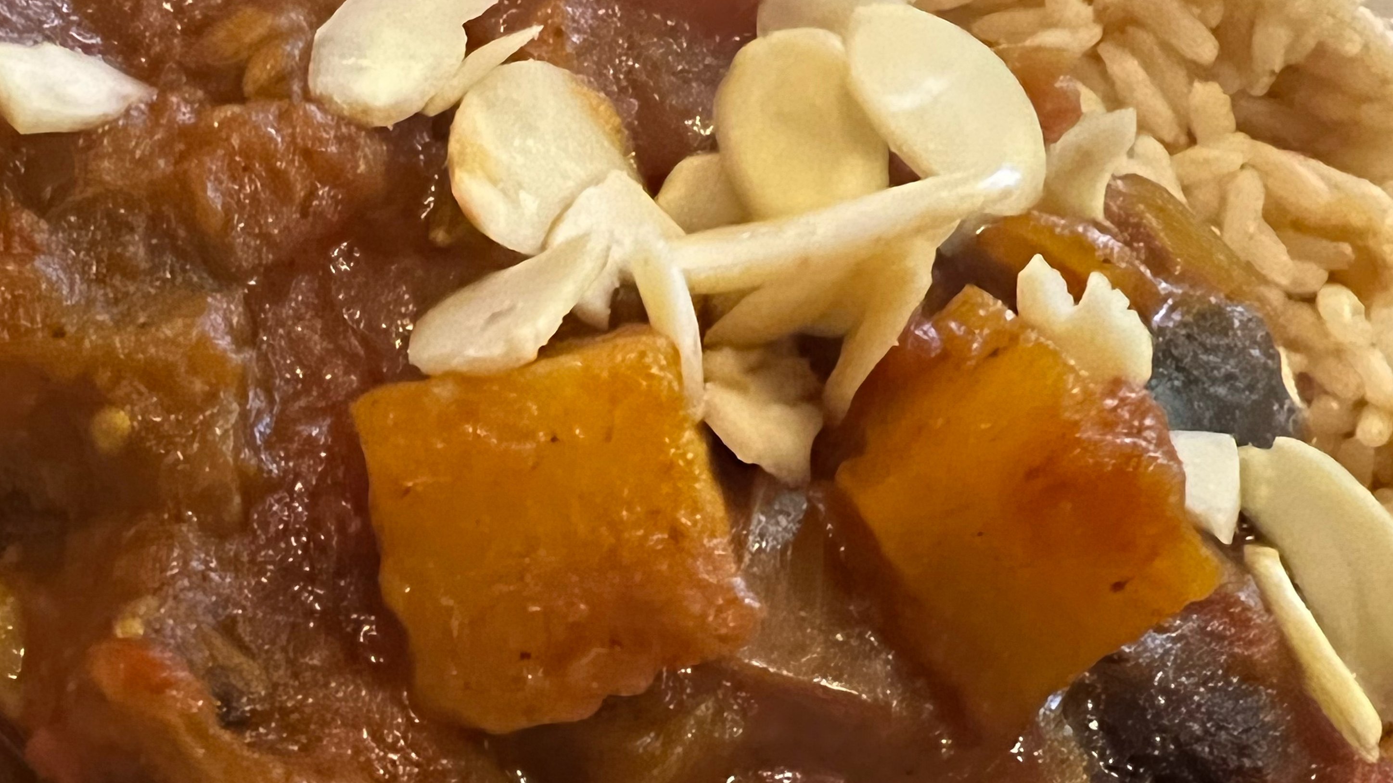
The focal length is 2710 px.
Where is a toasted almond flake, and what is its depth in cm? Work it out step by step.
Location: (837, 230)
Endpoints: (685, 271), (1018, 182)
Size in pixels = sqrt((1018 - 685)^2 + (271 - 182)^2) = 345 px
Physical size: about 1.9 cm
Depth = focal length * physical size / size in pixels = 2710 * 1.9 / 345 = 14.9 cm
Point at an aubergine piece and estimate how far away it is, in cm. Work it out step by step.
Location: (1221, 372)
Endpoints: (1160, 308), (1294, 438)
Size in pixels = sqrt((1294 - 1160)^2 + (438 - 308)^2) = 187 px
Physical size: about 1.2 cm
Depth = focal length * physical size / size in pixels = 2710 * 1.2 / 187 = 17.4 cm
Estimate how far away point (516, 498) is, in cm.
13.6
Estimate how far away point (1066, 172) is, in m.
0.167
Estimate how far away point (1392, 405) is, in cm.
20.2
